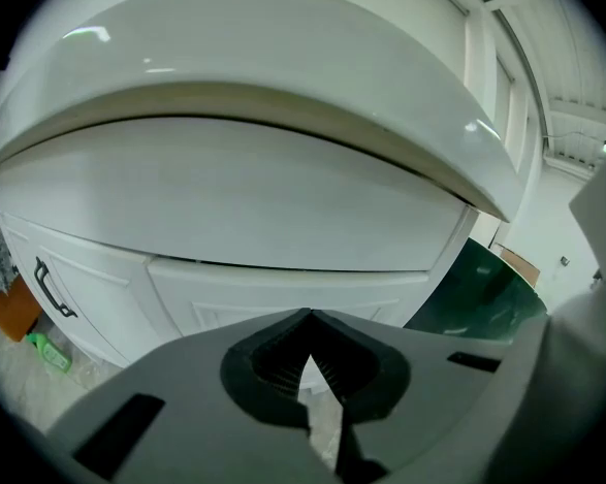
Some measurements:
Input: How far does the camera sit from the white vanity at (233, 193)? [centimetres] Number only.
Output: 10.2
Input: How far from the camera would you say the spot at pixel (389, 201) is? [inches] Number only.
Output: 4.6
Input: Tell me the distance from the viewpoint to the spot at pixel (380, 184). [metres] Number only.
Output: 0.109
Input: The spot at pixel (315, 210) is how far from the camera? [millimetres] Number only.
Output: 113
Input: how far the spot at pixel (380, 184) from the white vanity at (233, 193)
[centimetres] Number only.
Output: 11.0
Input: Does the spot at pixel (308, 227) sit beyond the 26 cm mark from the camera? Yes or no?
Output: No.
